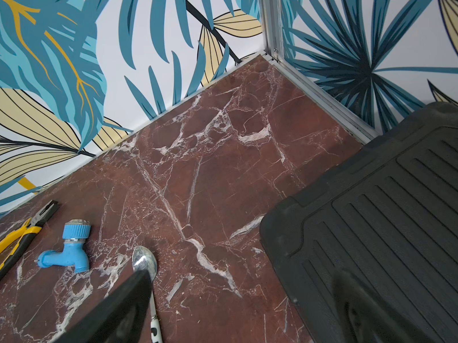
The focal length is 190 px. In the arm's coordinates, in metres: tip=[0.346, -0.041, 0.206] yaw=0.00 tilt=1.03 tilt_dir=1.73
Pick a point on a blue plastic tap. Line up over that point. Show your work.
Blue plastic tap: at (71, 256)
Spot straight below the gripper: (279, 288)
Error right in the image ≈ -0.341 m
Error up in the image ≈ 0.042 m
Image right, in the arm's axes = (cos(yaw), sin(yaw)) = (cos(0.00), sin(0.00)) = (1.000, 0.000)
Image up, in the arm's axes = (-sin(yaw), cos(yaw)) = (0.000, 1.000)
Move = error right × image right + error up × image up = -0.341 × (1.000, 0.000) + 0.042 × (0.000, 1.000) = (-0.341, 0.042) m
Goal = tip + move = (0.346, -0.041) + (-0.341, 0.042) = (0.005, 0.001) m
Length of the move = √((-0.341)² + 0.042²) = 0.344 m
Lined up already (within 0.02 m)? 0.344 ≥ 0.02, so no
